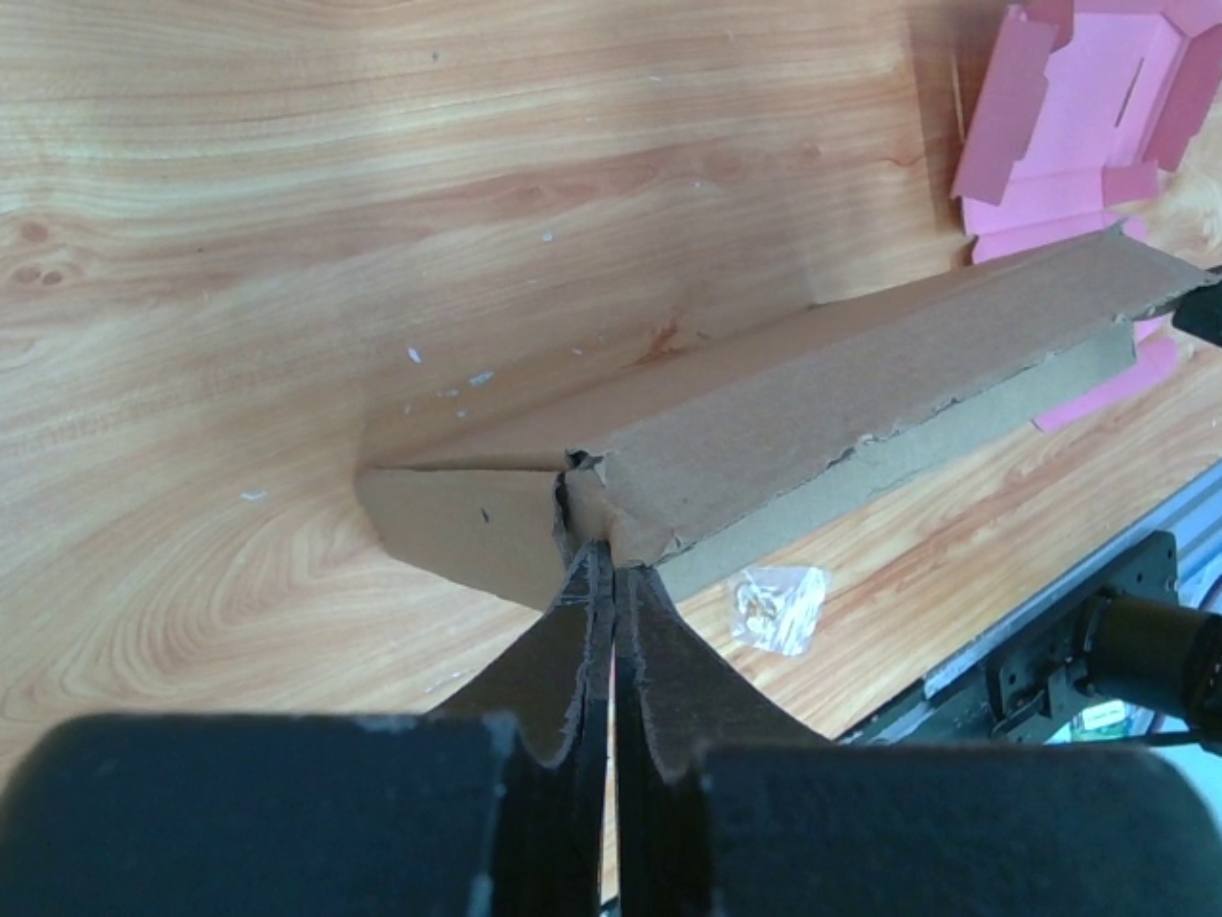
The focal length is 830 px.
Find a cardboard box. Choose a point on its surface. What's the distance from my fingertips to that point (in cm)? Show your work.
Where the fingertips would meet: at (612, 563), depth: about 14.9 cm
Cardboard box: at (697, 459), depth: about 14.7 cm
Ahead = object depth - fingertip depth = 14.7 - 14.9 = -0.2 cm
Right of the fingertips: about 1.5 cm
Down from the fingertips: about -1.9 cm
Distance = sqrt(ahead^2 + right^2 + down^2) = sqrt((-0.2)^2 + 1.5^2 + (-1.9)^2) = 2.4 cm
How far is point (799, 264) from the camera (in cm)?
34.7
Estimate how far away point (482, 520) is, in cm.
18.4
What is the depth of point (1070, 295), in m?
0.20
